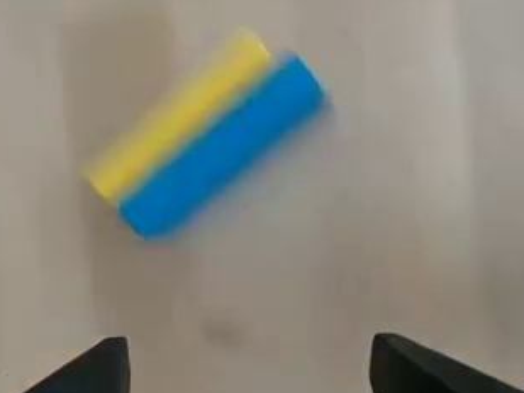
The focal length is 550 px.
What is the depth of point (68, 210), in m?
0.221
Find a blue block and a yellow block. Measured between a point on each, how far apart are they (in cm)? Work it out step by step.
Blue block: at (284, 102), depth ≈ 16.7 cm
Yellow block: at (182, 119), depth ≈ 17.8 cm
Gap across the image ≈ 3.1 cm
Depth gap = 17.8 - 16.7 = 1.1 cm
Total distance = √(gap across the image² + depth gap²) = √(3.1² + 1.1²) = 3.3 cm
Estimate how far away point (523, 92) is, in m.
0.167
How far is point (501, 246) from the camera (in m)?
0.172
